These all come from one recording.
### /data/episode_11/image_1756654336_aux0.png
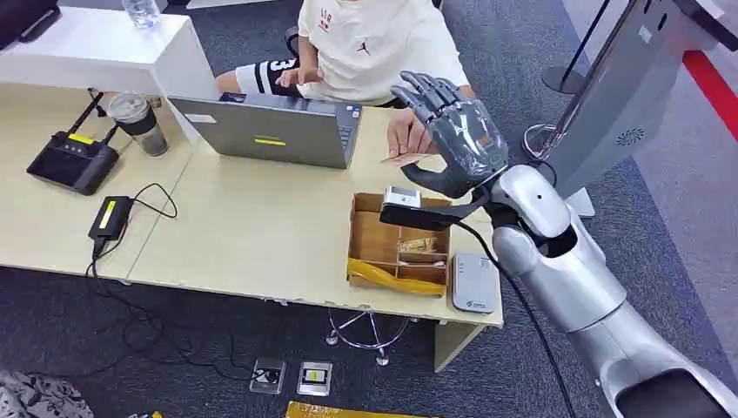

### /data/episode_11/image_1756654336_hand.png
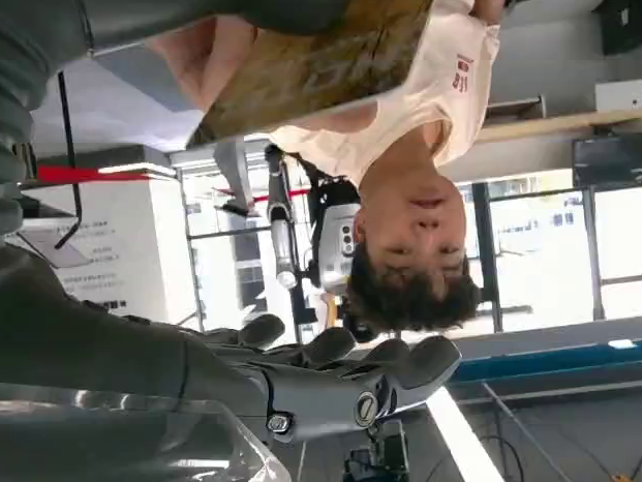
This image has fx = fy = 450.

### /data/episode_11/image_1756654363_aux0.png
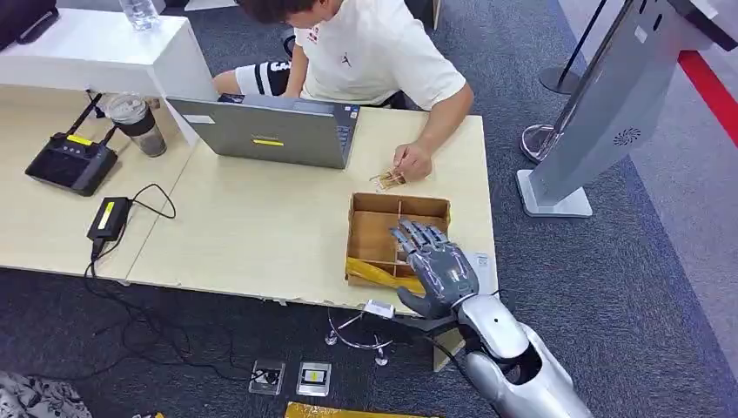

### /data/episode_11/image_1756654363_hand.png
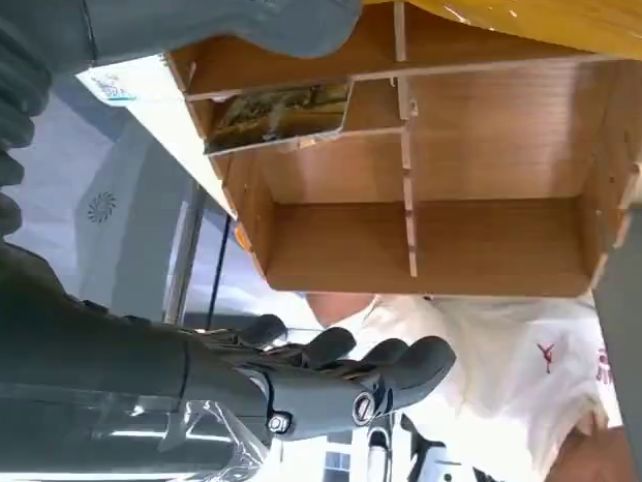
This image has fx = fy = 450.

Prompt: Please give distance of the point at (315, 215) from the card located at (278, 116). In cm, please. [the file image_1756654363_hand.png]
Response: 13

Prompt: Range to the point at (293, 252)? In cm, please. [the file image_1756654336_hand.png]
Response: 183

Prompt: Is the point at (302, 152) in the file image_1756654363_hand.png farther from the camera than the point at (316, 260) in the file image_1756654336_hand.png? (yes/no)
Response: No

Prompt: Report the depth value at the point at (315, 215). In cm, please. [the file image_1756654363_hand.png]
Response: 28

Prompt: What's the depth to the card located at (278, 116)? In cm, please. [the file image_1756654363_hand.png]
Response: 16

